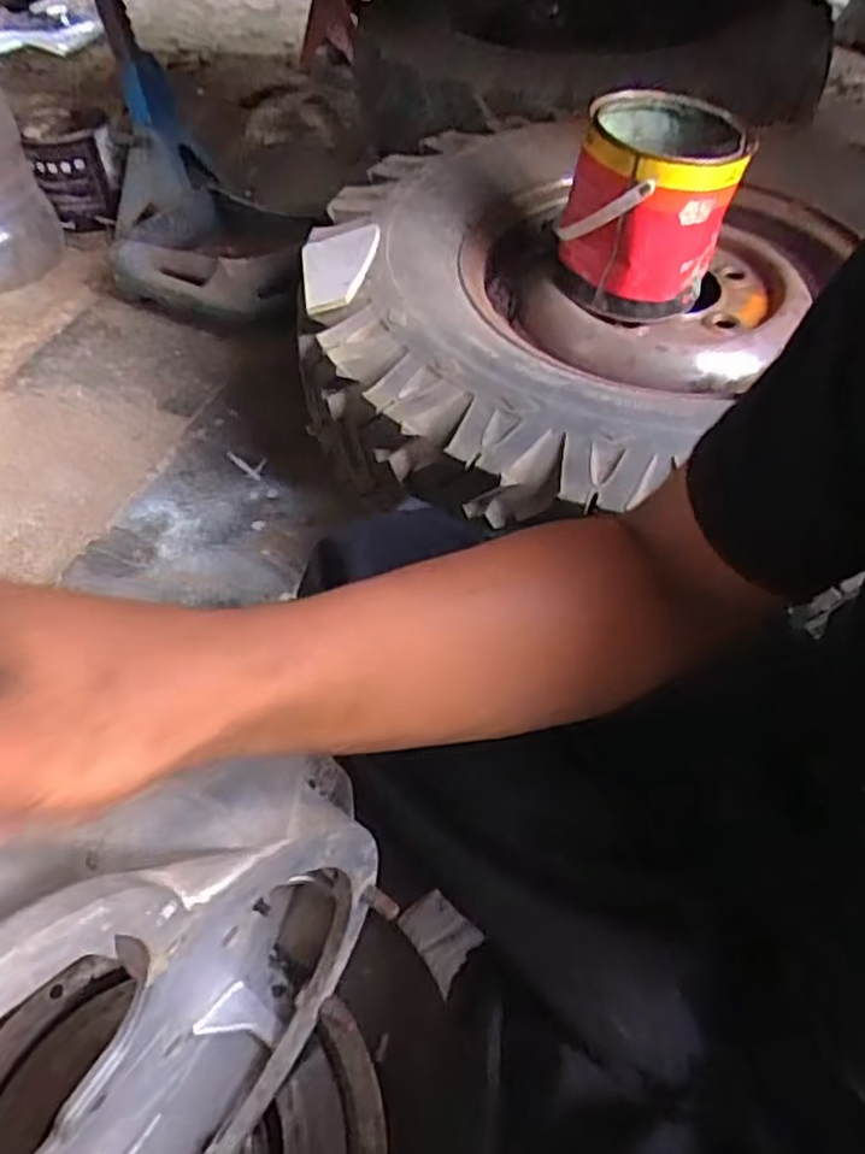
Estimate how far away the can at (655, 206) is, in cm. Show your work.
Endpoints: (683, 95), (619, 322)
Physical size ≈ 23.6 cm
Size in the image = sqrt((683 - 619)^2 + (322 - 95)^2) = 236 px
Focal length ≈ 780 px
Depth = focal length * physical size / size in the image = 780 * 23.6 / 236 = 78.0 cm
